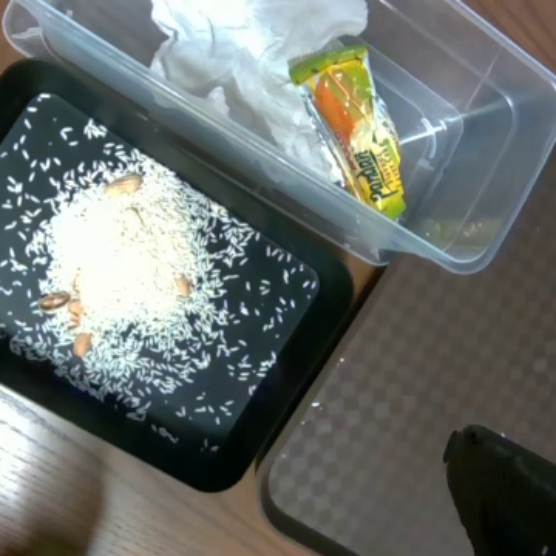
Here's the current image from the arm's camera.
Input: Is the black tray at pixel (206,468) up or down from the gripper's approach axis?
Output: down
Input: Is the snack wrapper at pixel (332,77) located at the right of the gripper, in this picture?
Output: yes
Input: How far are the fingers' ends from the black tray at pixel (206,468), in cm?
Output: 29.7 cm
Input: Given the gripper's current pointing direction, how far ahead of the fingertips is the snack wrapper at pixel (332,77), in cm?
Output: 28.3 cm
